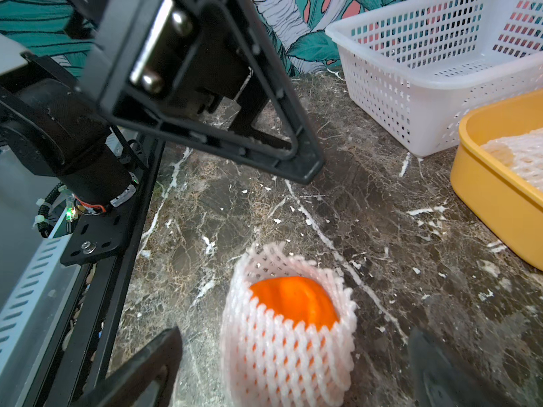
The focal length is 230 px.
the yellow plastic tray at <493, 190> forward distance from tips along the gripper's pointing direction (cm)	11.5
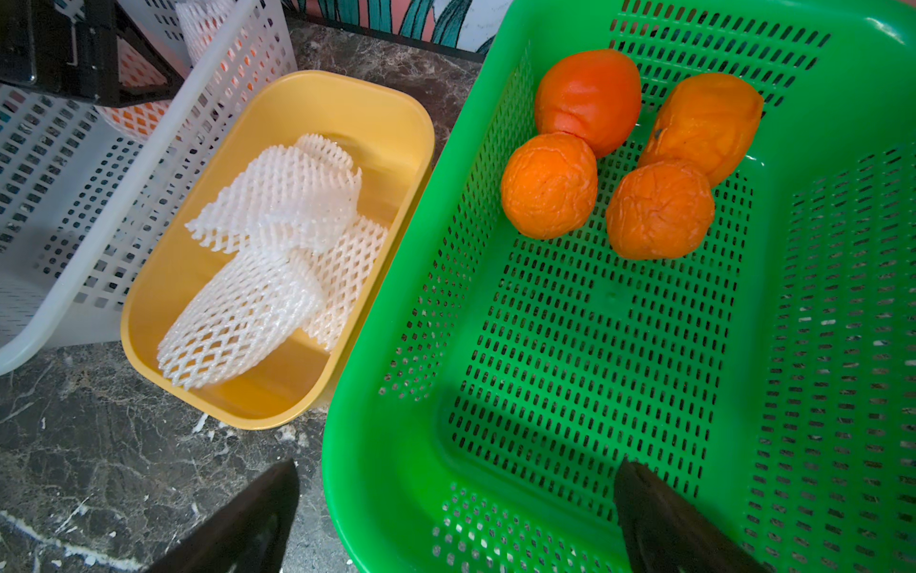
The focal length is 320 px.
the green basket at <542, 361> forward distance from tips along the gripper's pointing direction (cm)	13.2
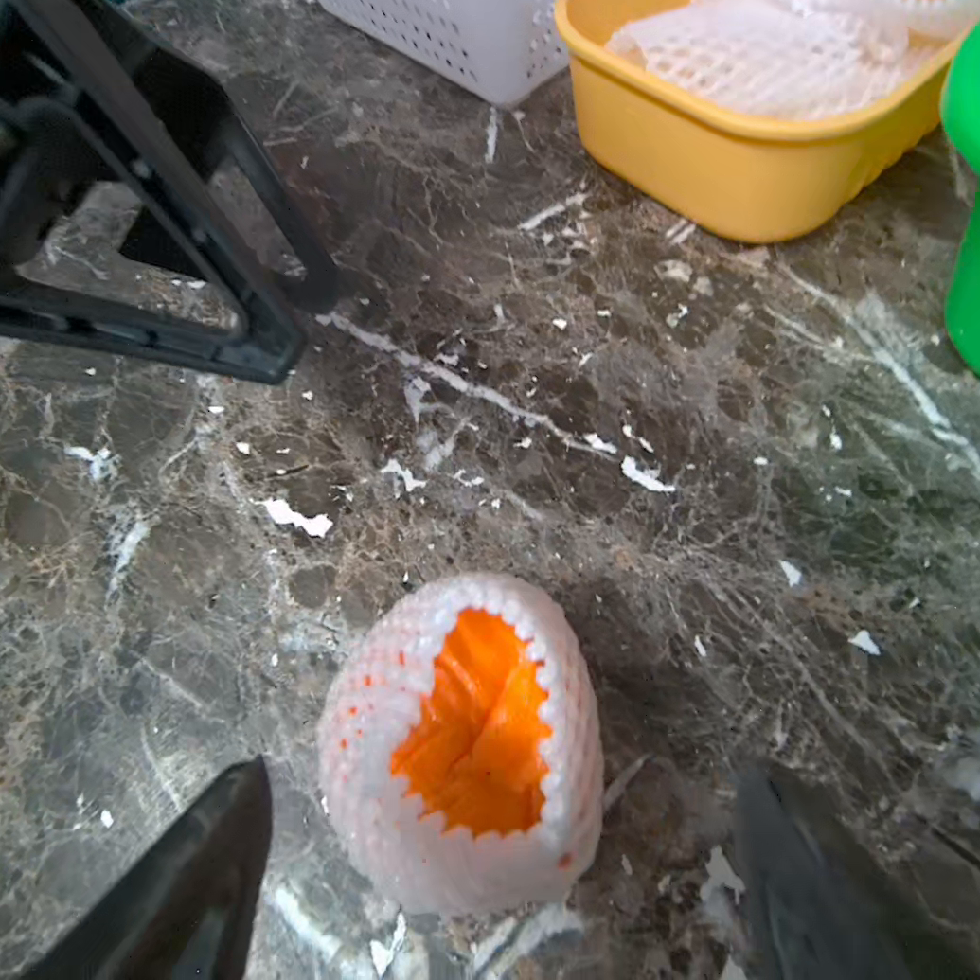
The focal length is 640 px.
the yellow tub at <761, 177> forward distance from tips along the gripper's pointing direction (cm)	20.8
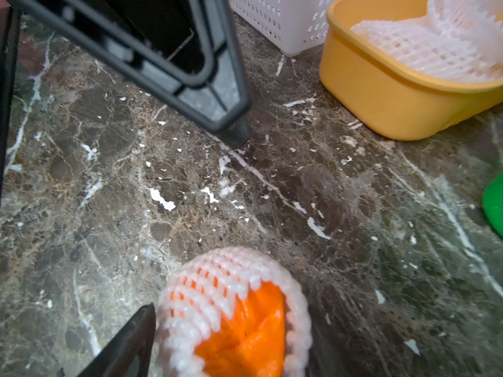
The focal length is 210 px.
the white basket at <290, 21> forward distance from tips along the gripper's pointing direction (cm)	24.2
